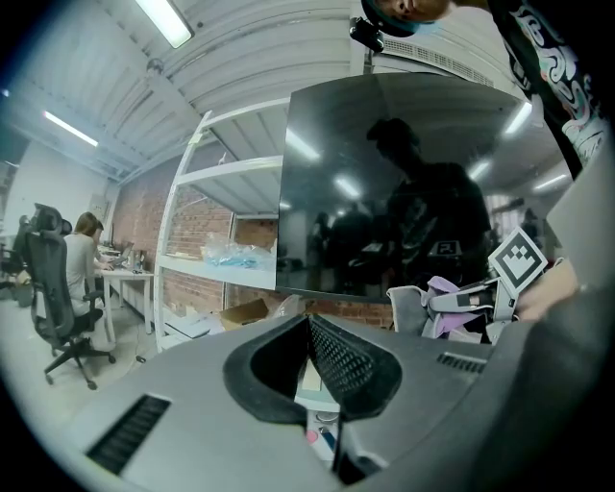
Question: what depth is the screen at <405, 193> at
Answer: 0.285 m.

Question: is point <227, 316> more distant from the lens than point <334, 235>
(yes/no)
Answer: Yes.

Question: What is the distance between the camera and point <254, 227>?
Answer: 1.229 m.

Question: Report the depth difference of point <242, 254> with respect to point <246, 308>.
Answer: -0.105 m.

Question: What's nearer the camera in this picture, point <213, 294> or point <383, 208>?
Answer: Point <383, 208>.

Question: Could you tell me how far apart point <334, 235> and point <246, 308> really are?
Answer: 0.581 m.

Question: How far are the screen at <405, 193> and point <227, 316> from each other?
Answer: 0.731 m.

